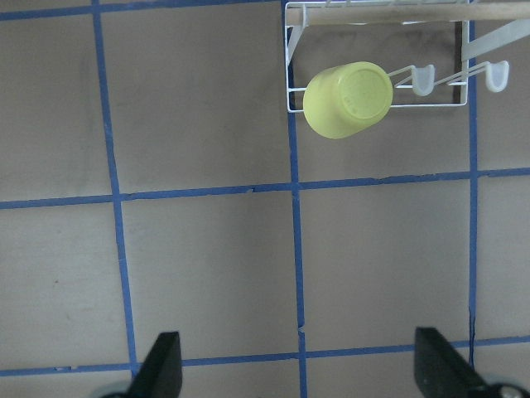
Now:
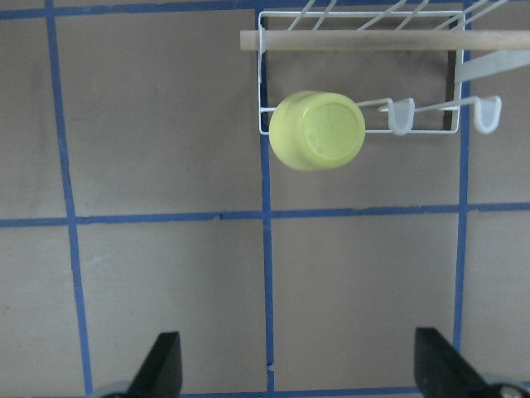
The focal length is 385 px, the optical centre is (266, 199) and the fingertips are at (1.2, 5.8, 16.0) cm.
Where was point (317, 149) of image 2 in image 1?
[352, 109]
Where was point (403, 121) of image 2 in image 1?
[425, 84]
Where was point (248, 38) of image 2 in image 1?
[293, 14]
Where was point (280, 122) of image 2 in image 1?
[314, 91]
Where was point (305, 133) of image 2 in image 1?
[342, 96]
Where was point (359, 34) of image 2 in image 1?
[387, 8]
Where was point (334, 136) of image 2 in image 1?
[366, 98]
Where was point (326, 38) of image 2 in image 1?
[359, 12]
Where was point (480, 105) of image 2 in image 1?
[491, 67]
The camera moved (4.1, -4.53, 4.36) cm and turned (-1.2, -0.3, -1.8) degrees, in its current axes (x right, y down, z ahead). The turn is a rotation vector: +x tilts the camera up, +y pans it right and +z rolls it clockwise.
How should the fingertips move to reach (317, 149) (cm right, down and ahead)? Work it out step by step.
Match in image 1: (352, 109)
Lens distortion: small
With the camera's turn undone = (352, 109) rotated by (1.2, 0.3, 1.8) degrees = (357, 103)
Shift in y = 103 − 149 = -46 px
Pixels from centre = 103 − 199 = -96 px
Depth = (focal length × move down − pixels from centre × move ahead) / shift = (385 × (-4.53) − (-96) × 4.36) / (-46) = (-1744.05 − (-418.56)) / (-46) = -1325.49 / (-46) = 28.8 cm
Right of the camera = (x − centre x) × depth / focal length = (317 − 266) × 28.8 / 385 = 3.8 cm
Down from the camera = (y − centre y) × depth / focal length = (149 − 199) × 28.8 / 385 = -3.7 cm
Offset = (right, down, depth) − fingertips = (3.8, -3.7, 28.8) − (1.2, 5.8, 16.0) = (2.6, -9.5, 12.8) cm
Between the fingers? no
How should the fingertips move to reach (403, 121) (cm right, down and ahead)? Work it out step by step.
Match in image 1: (425, 84)
Lens distortion: small
With the camera's turn undone = (425, 84) rotated by (1.2, 0.3, 1.8) degrees = (432, 80)
Shift in y = 80 − 121 = -41 px
Pixels from centre = 80 − 199 = -119 px
Depth = (focal length × move down − pixels from centre × move ahead) / shift = (385 × (-4.53) − (-119) × 4.36) / (-41) = (-1744.05 − (-518.84)) / (-41) = -1225.21 / (-41) = 29.9 cm
Right of the camera = (x − centre x) × depth / focal length = (403 − 266) × 29.9 / 385 = 10.6 cm
Down from the camera = (y − centre y) × depth / focal length = (121 − 199) × 29.9 / 385 = -6.1 cm
Offset = (right, down, depth) − fingertips = (10.6, -6.1, 29.9) − (1.2, 5.8, 16.0) = (9.4, -11.9, 13.9) cm
Between the fingers? no
